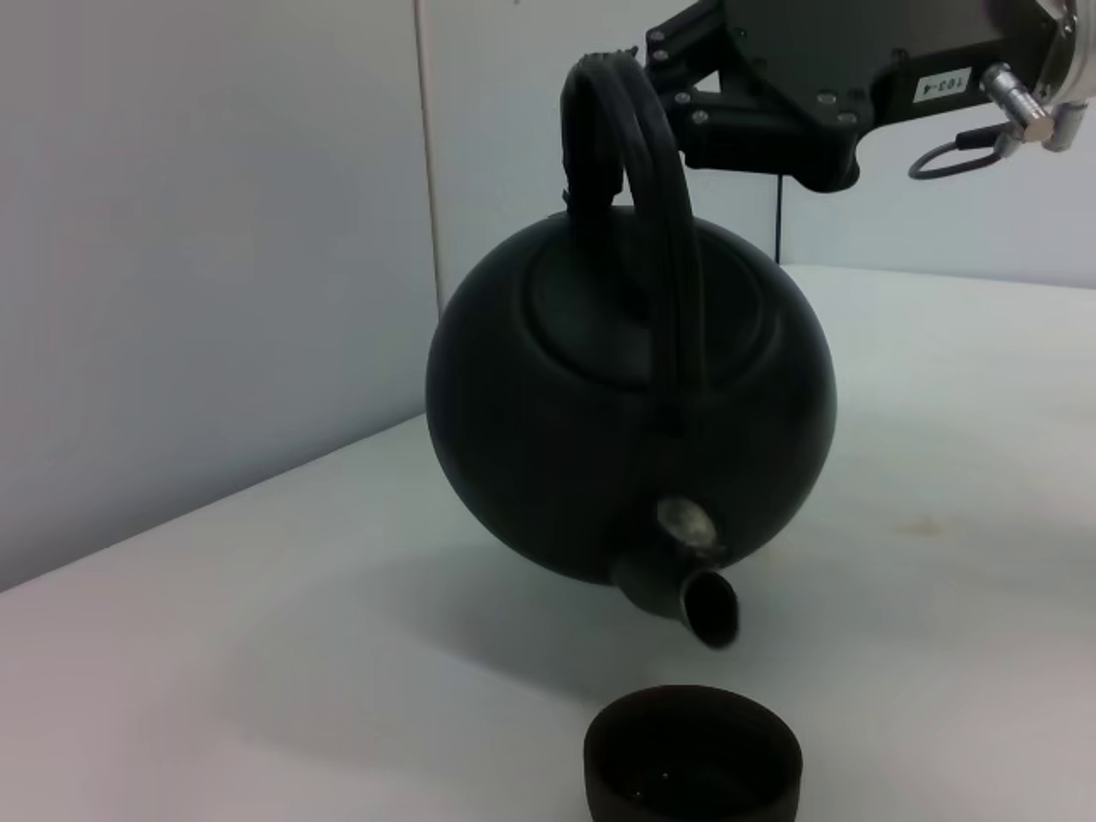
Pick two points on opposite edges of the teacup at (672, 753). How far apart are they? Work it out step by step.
Real size ≈ 5.1 cm
Edges: (584, 753), (800, 753)
Size in pixels = 800 - 584 = 216 px
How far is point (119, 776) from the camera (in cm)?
29.9
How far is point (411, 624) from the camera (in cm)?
36.7
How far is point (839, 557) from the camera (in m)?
0.40
